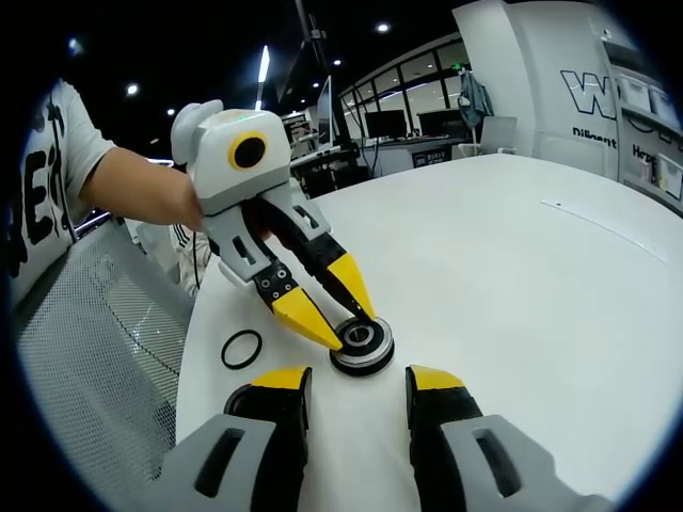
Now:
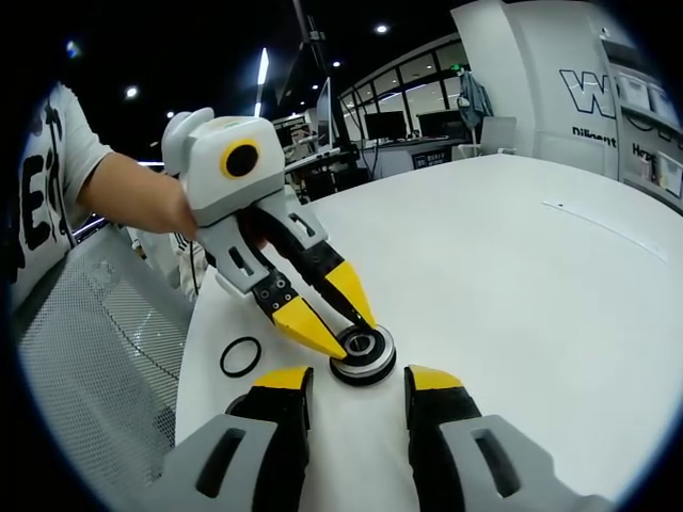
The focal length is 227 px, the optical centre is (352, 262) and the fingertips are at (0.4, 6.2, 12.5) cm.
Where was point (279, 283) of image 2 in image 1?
[280, 273]
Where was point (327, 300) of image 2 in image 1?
[327, 290]
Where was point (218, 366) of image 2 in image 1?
[219, 358]
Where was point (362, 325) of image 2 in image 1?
[361, 317]
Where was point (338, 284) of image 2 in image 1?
[340, 275]
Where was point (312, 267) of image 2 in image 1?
[314, 258]
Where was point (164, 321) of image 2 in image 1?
[165, 318]
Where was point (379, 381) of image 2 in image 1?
[378, 371]
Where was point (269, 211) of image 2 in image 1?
[274, 203]
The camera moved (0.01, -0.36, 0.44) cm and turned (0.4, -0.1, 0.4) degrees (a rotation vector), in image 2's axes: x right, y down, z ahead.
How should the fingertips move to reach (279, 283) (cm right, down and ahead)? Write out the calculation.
Match in image 1: (280, 273)
Lens distortion: small
Without the rotation = (280, 273) rotated by (-0.4, 0.1, -0.4) degrees = (280, 275)
Parallax in y = 275 - 283 = -8 px, too small to triangulate
Depth by eye ≈ 13.3 cm
Right of the camera ≈ -4.5 cm
Down from the camera ≈ 1.3 cm
Offset = (right, down, depth) - fingertips = (-4.5, 1.3, 13.3) - (0.4, 6.2, 12.5) = (-4.9, -4.9, 0.8) cm
Would the fingertips close on that exact spot? no
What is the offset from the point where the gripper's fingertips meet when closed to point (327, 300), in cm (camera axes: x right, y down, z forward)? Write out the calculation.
Match in image 1: (327, 290)
Lens distortion: small
Without the rotation = (327, 290) rotated by (-0.4, 0.1, -0.4) degrees = (328, 292)
Parallax in y = 292 - 300 = -8 px, too small to triangulate
Depth by eye ≈ 15.2 cm
Right of the camera = (x - centre x) · depth / focal length = (327 - 352) · 15.2 / 227 = -1.7 cm
Down from the camera = (y - centre y) · depth / focal length = (300 - 262) · 15.2 / 227 = 2.5 cm
Offset = (right, down, depth) - fingertips = (-1.7, 2.5, 15.2) - (0.4, 6.2, 12.5) = (-2.1, -3.7, 2.7) cm
Would the fingertips close on that exact spot? no
